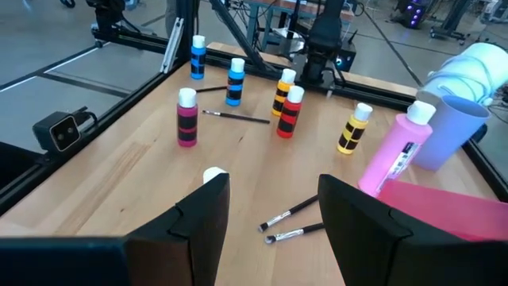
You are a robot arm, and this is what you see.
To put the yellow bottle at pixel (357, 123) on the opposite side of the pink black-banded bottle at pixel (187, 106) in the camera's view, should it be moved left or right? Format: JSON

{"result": "left"}

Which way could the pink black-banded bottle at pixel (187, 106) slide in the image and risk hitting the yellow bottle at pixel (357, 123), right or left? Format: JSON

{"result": "right"}

